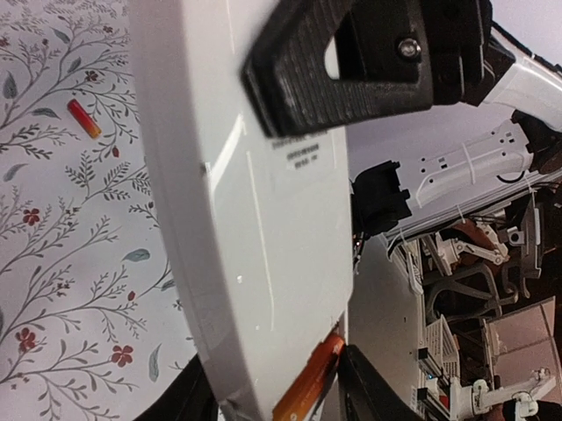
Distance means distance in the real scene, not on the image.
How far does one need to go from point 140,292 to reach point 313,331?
0.193 m

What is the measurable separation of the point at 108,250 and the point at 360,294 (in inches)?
16.58

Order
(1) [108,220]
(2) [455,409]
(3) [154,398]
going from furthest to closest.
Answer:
1. (2) [455,409]
2. (1) [108,220]
3. (3) [154,398]

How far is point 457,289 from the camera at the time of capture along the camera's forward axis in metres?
1.457

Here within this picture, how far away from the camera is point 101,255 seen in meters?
0.204

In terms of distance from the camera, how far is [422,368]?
622mm

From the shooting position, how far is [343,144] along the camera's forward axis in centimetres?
7.7

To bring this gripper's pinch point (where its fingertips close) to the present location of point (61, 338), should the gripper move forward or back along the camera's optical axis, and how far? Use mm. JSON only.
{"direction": "forward", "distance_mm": 61}

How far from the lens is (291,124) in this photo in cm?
4.6

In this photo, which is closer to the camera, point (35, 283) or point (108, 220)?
point (35, 283)

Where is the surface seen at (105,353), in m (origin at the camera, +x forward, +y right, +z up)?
(0.175, -0.125, -0.107)

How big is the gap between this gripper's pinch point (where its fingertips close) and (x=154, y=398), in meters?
0.165

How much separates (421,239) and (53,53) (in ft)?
4.116

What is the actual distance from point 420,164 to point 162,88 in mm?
398

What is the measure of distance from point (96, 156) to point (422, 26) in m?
0.257

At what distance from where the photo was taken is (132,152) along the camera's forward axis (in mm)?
262

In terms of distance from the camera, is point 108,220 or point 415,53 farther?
point 108,220

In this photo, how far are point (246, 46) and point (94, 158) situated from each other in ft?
0.804

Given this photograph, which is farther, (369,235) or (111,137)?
(369,235)

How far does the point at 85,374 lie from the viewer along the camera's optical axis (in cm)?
15.6

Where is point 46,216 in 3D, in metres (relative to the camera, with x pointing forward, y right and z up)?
(0.178, -0.173, -0.008)

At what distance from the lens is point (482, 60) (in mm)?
88

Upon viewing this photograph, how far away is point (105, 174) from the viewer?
9.12 inches

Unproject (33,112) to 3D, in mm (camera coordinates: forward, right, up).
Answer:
(189, -209, 80)

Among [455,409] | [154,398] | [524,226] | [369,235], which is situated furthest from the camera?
[455,409]

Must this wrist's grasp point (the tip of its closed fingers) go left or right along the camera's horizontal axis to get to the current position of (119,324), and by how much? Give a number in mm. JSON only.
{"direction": "left", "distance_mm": 121}

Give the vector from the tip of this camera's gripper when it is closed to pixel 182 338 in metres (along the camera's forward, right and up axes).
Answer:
(0.137, -0.082, -0.060)
